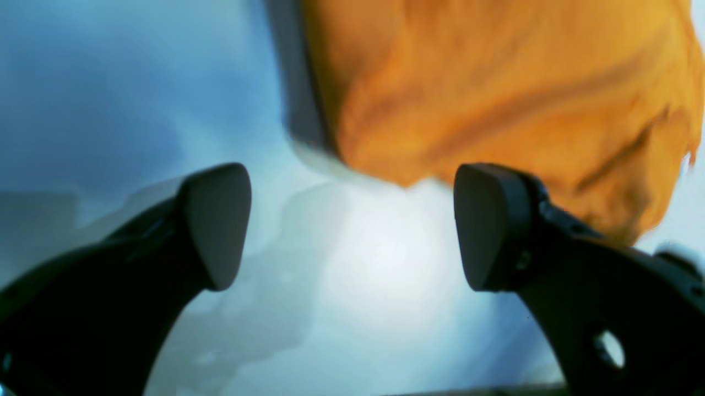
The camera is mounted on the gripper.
Question: How far does the camera sit from the spot at (275, 350)?
Answer: 176 mm

Question: The spot at (63, 221) and the shirt at (495, 88): which of them is farther from the lens?
Answer: The shirt at (495, 88)

Question: Let me check the distance from the shirt at (495, 88) to the spot at (275, 350).
Answer: 214 mm

Question: Tell me if the spot at (438, 293) is beyond 350 mm from the camera. Write 1 for yes and 0 for no.
Answer: 0

